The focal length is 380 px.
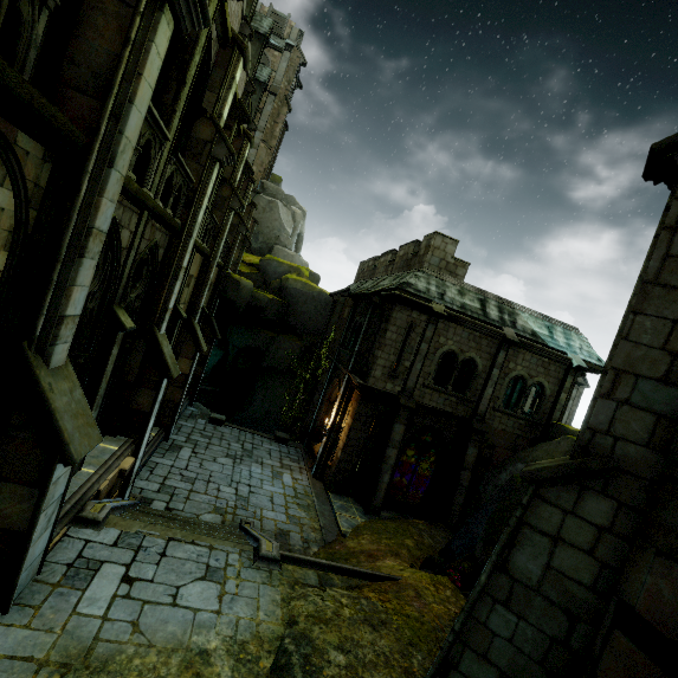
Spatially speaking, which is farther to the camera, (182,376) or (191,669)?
(182,376)

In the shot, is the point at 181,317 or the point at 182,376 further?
the point at 182,376

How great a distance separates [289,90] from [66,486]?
1633 inches

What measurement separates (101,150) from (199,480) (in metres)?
13.0

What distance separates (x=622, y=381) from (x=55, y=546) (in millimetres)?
9368

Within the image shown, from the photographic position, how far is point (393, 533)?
48.6ft

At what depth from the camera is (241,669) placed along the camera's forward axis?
581 centimetres

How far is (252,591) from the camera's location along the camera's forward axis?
24.4 feet

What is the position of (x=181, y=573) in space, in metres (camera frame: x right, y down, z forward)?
(-3.05, 4.52, 7.22)

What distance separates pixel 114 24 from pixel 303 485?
16945 millimetres

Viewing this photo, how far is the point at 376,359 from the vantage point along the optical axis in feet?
55.6

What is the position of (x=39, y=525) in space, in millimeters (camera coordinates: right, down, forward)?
(-4453, 2778, 5498)

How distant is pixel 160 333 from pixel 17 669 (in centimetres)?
791

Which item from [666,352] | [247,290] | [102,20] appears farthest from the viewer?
[247,290]

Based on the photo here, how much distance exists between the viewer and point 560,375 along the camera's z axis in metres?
18.7

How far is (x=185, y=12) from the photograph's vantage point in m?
5.44

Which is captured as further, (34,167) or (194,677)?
(194,677)

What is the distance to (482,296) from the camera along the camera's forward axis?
18.8 metres

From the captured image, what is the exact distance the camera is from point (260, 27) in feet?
88.8

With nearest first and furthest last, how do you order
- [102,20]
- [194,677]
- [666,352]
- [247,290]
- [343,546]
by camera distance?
[666,352], [102,20], [194,677], [343,546], [247,290]

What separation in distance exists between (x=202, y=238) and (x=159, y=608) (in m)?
12.9

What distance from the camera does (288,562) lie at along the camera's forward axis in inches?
340

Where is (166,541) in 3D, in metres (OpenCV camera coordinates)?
(-3.67, 4.29, 7.92)
